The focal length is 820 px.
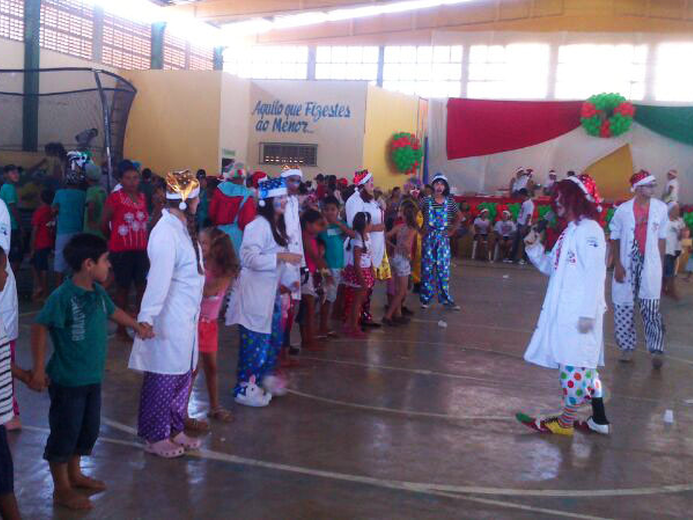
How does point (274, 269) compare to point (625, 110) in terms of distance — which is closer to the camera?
point (274, 269)

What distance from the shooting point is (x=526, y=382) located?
7.68 metres

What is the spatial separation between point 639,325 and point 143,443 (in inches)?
338

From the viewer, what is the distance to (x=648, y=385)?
780cm

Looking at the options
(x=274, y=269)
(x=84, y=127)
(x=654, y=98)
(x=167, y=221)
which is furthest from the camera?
(x=654, y=98)

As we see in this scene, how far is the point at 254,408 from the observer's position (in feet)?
20.2

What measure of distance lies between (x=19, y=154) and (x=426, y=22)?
20734 millimetres

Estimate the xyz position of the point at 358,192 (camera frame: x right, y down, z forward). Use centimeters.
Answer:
(14, -80, 967)

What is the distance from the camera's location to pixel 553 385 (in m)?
7.63

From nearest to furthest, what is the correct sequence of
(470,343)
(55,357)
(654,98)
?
(55,357) < (470,343) < (654,98)

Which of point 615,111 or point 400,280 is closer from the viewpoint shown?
point 400,280

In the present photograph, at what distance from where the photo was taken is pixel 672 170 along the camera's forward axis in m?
24.0

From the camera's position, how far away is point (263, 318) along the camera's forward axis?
6.14m

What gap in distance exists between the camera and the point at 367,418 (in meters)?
6.10

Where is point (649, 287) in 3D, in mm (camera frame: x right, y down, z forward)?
(3064, 278, 8358)

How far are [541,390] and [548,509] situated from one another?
2921 millimetres

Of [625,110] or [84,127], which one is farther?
[625,110]

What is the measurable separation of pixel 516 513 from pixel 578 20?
27.8 metres

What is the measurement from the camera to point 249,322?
612cm

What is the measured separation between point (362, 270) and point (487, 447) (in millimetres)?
3951

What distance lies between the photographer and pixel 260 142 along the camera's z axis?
2094 centimetres

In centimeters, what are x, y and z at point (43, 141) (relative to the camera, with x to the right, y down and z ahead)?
(-490, -192, 1303)

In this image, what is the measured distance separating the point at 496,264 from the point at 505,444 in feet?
48.1
